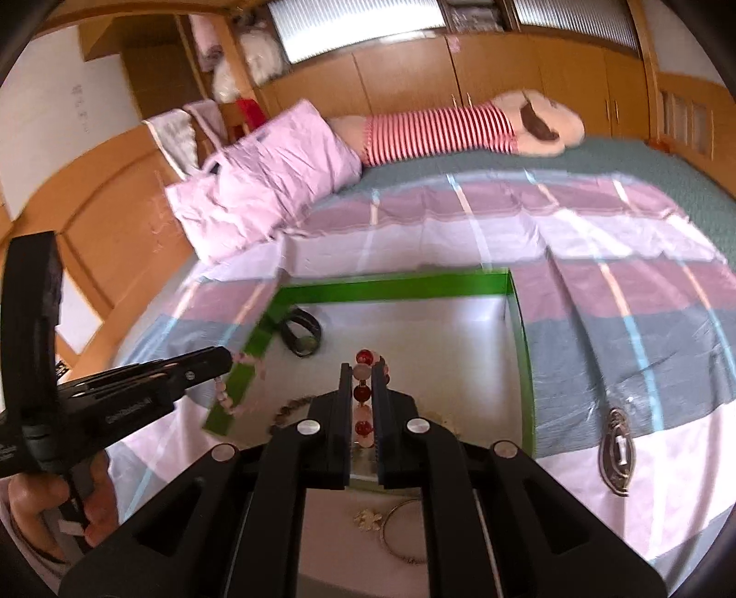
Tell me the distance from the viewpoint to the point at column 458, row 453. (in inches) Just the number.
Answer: 2.6
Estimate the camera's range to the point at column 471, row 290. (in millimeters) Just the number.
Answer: 284
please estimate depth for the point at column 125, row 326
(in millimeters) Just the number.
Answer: 502
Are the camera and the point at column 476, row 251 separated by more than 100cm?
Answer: No.
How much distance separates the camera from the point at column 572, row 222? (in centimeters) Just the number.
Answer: 39.1
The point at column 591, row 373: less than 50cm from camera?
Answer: Yes.
